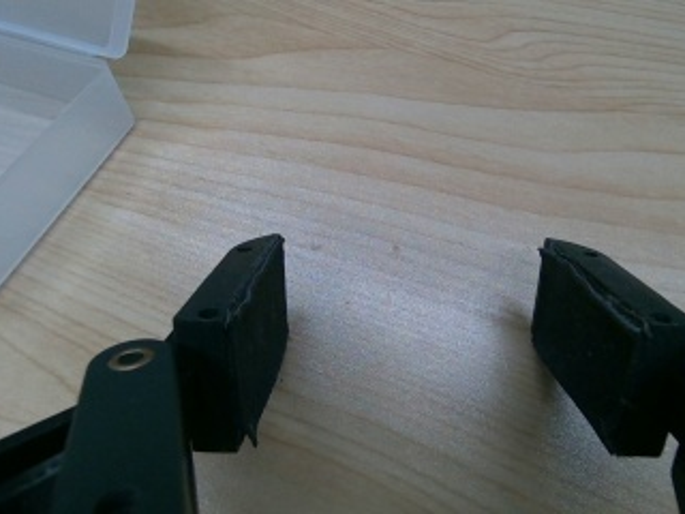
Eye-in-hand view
In this image, the depth of the spot at pixel <317, 232> is roughly 120 millimeters.
The distance between the lens and the spot at pixel <581, 135> is 132 millimeters.
The picture puts the spot at pixel <343, 363> at a depth of 103 millimeters.
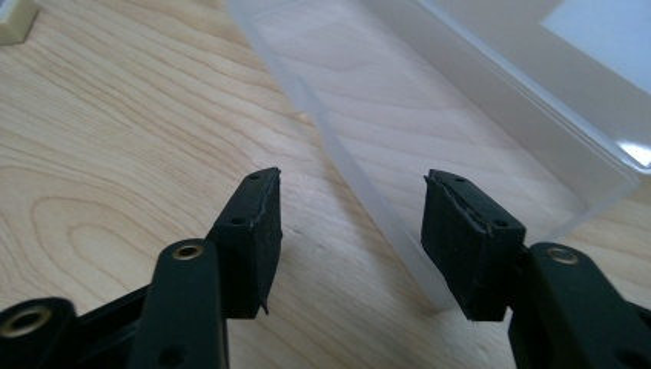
In this image, the depth of the case at <429, 116> is roughly 141 millimeters.
The distance between the lens and the spot at pixel <290, 62> is 161 millimeters.
The picture puts the spot at pixel <501, 226> at a depth of 70 millimeters.
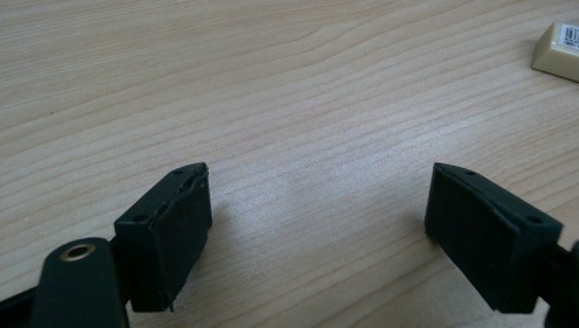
In this image, the depth of the spot at pixel <246, 279> is roughly 95 millimeters.
The distance between the lens and the small eraser at <560, 48> is 129 millimeters.
The picture puts the spot at pixel <460, 315> at a depth of 90 millimeters.
